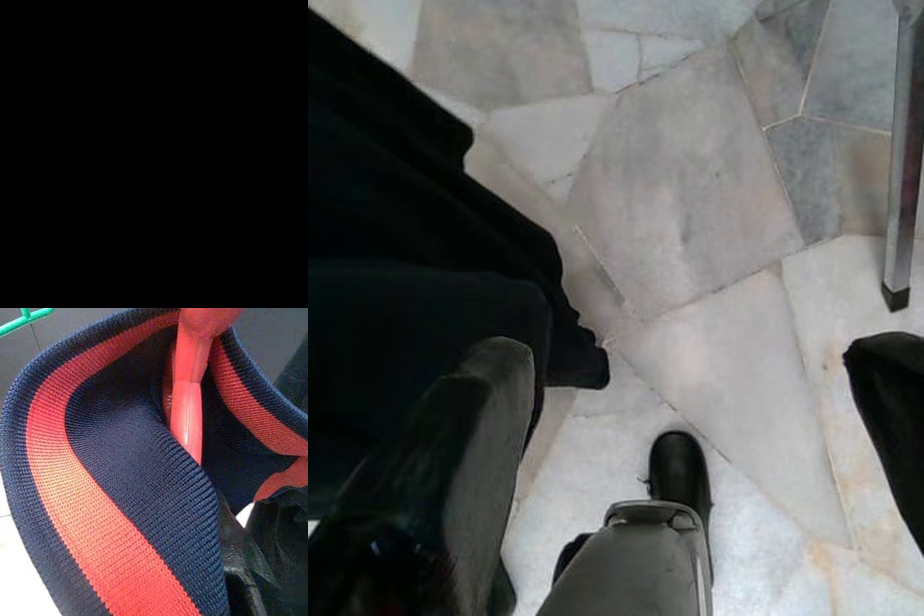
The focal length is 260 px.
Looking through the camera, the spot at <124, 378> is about 0.08 m away.
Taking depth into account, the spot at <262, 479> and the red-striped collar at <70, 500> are 0.08 m apart.
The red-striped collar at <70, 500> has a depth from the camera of 0.07 m.
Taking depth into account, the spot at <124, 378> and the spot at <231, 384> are 0.03 m apart.
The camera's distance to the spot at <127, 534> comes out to 0.06 m.
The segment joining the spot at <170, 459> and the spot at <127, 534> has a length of 0.02 m.
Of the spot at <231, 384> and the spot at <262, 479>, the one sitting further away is the spot at <262, 479>.
